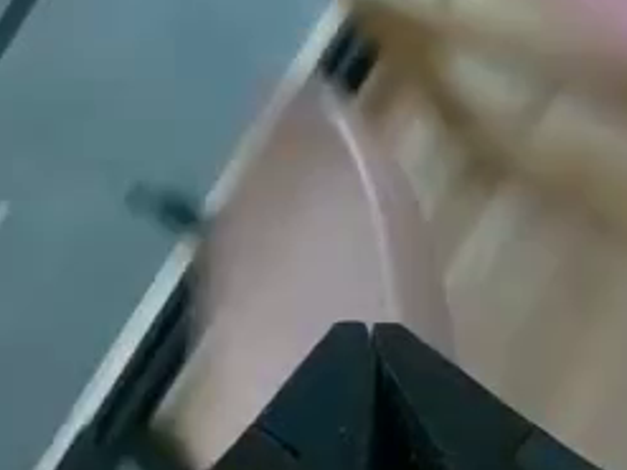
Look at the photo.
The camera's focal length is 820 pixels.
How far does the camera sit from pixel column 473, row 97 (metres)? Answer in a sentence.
Pixel column 473, row 97 has a depth from the camera of 0.397 m.
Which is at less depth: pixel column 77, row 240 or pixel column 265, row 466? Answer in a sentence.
Looking at pixel column 77, row 240 and pixel column 265, row 466, the camera sits closer to pixel column 265, row 466.
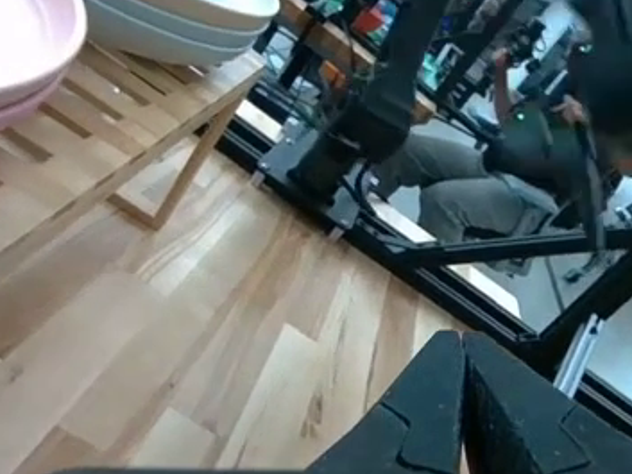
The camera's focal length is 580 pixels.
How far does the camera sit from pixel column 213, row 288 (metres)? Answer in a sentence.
Pixel column 213, row 288 has a depth from the camera of 0.496 m.
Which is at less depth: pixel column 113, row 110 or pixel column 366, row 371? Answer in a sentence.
Looking at pixel column 113, row 110 and pixel column 366, row 371, the camera sits closer to pixel column 113, row 110.
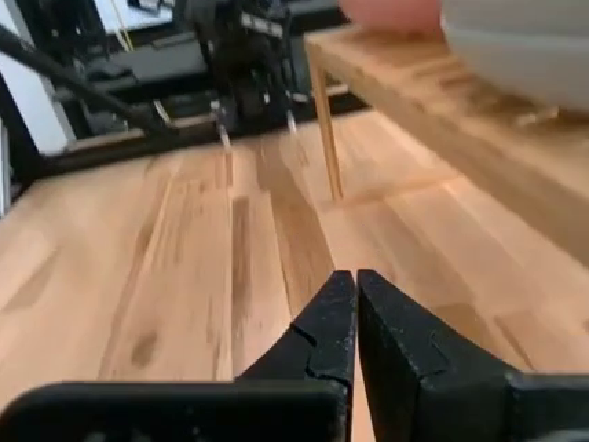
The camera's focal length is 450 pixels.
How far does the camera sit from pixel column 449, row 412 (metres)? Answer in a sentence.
Pixel column 449, row 412 has a depth from the camera of 0.051 m.
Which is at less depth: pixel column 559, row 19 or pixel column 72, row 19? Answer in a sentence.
Looking at pixel column 559, row 19 and pixel column 72, row 19, the camera sits closer to pixel column 559, row 19.
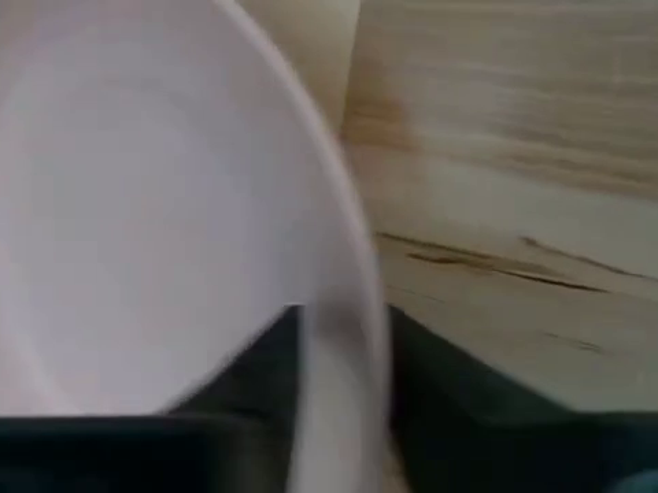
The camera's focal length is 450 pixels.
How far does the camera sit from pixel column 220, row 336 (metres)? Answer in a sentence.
Pixel column 220, row 336 has a depth from the camera of 0.137 m.
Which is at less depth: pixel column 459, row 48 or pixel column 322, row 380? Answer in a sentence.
Looking at pixel column 459, row 48 and pixel column 322, row 380, the camera sits closer to pixel column 459, row 48.
